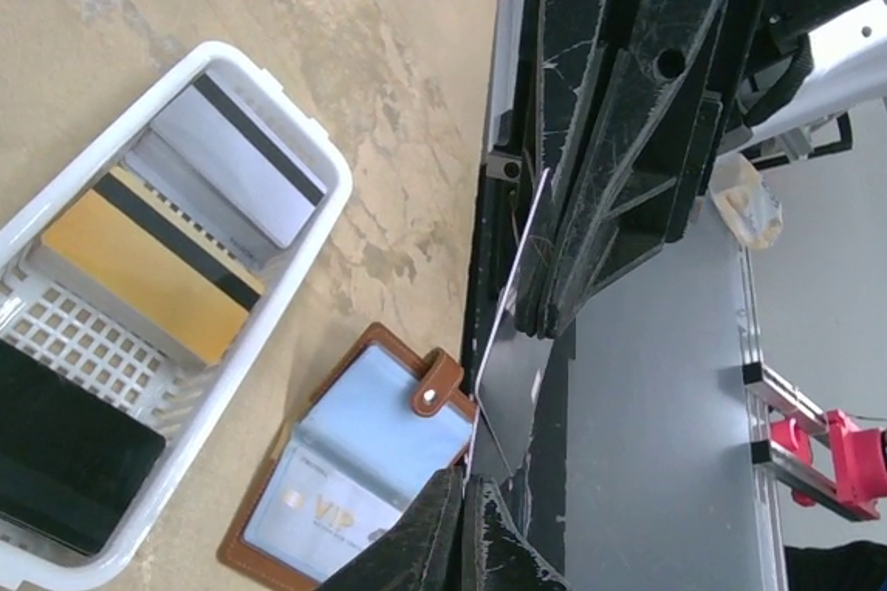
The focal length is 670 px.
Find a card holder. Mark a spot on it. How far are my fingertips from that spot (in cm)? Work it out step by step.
Where the fingertips would meet: at (463, 486), depth: about 14.8 cm
Card holder: at (381, 432), depth: about 38.6 cm
Ahead = object depth - fingertip depth = 38.6 - 14.8 = 23.8 cm
Right of the fingertips: about -6.0 cm
Down from the fingertips: about 0.8 cm
Total distance = sqrt(ahead^2 + right^2 + down^2) = sqrt(23.8^2 + (-6.0)^2 + 0.8^2) = 24.6 cm
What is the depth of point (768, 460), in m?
0.850
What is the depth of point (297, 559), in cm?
34.7
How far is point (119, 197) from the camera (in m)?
0.296
